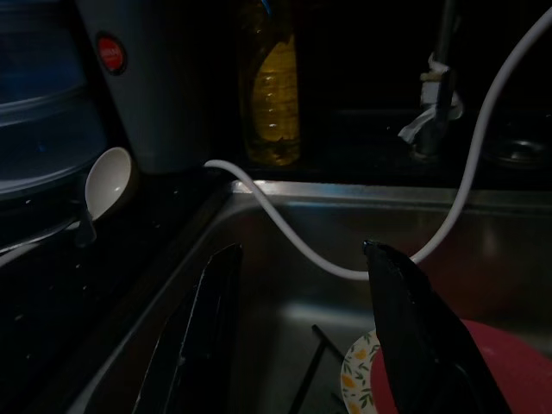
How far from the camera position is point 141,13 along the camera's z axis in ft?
1.239

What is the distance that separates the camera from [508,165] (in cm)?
40.9

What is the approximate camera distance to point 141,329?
29.9 centimetres

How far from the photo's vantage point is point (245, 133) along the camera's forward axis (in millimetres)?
488

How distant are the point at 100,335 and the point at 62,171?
0.979 ft

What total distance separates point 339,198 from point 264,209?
96mm

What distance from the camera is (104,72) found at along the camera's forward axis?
42.3cm

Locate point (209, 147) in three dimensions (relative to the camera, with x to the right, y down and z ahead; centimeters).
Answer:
(-9.2, -7.2, 48.9)

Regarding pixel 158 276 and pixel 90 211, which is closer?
pixel 158 276

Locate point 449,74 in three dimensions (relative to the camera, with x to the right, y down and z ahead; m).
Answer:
(0.175, -0.125, 0.348)

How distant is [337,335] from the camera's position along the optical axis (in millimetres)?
490

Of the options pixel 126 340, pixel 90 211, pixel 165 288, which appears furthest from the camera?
pixel 90 211

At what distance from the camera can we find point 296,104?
448 millimetres

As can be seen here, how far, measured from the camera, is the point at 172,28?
40.1 cm

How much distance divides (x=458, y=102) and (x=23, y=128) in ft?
1.709

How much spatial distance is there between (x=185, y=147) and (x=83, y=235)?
0.573 feet

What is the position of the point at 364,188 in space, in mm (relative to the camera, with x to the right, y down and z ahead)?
(111, -14, 434)

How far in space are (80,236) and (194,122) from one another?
20.2 centimetres

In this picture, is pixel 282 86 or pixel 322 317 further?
pixel 322 317

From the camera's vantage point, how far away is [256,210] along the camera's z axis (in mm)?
449

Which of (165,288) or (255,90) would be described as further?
(255,90)

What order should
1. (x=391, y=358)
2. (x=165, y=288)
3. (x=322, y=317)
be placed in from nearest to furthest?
(x=391, y=358) → (x=165, y=288) → (x=322, y=317)

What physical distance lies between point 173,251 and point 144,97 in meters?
0.193
